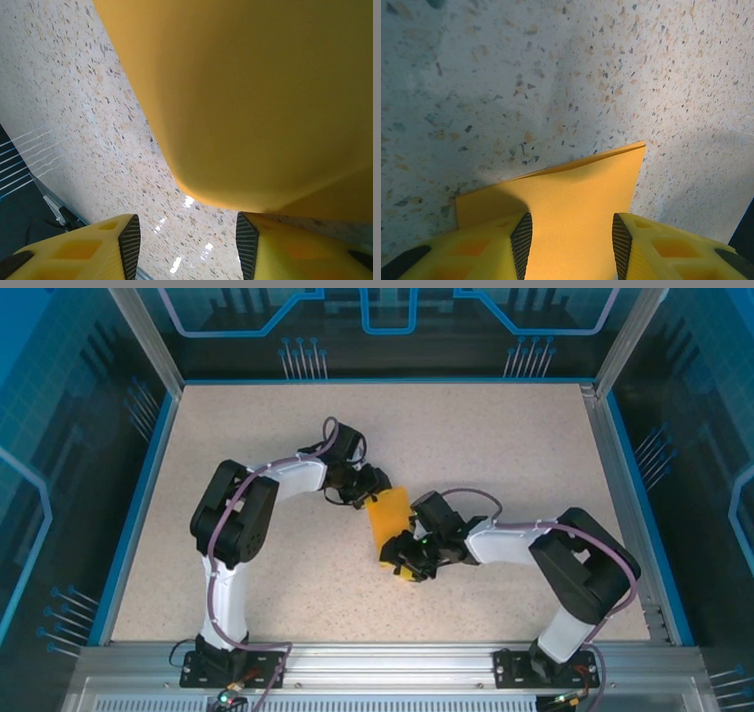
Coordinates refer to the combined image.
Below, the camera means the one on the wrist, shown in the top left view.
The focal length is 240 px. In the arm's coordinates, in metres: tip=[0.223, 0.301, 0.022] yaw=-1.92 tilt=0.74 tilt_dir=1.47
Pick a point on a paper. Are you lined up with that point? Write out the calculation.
Paper: at (252, 90)
Where the gripper would land, going straight down: (209, 204)
Offset right in the image ≈ 0.011 m
Offset up in the image ≈ 0.056 m
Image right, in the arm's axes = (cos(yaw), sin(yaw)) = (cos(-1.92), sin(-1.92)) = (-0.342, -0.940)
Image up, in the arm's axes = (-sin(yaw), cos(yaw)) = (0.940, -0.342)
Move = offset right × image right + offset up × image up = 0.011 × (-0.342, -0.940) + 0.056 × (0.940, -0.342) = (0.049, -0.029) m
Goal = tip + move = (0.223, 0.301) + (0.049, -0.029) = (0.272, 0.272) m
Length of the move = √(0.049² + (-0.029)²) = 0.057 m
Lined up (within 0.02 m)? 0.057 ≥ 0.02, so no
